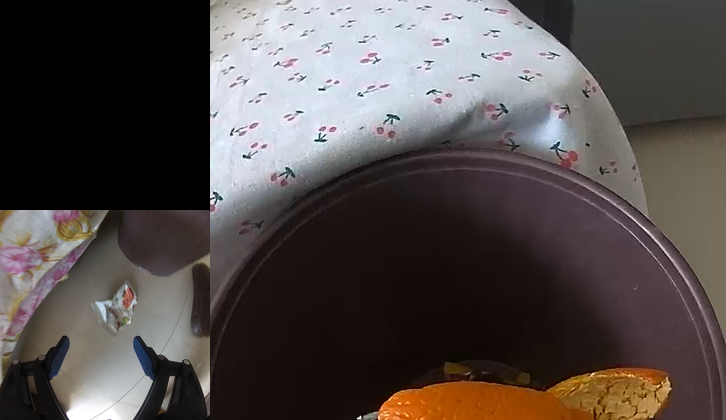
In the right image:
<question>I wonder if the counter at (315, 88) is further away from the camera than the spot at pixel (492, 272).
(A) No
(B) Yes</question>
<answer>A</answer>
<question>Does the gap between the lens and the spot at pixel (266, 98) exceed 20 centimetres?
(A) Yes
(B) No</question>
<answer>A</answer>
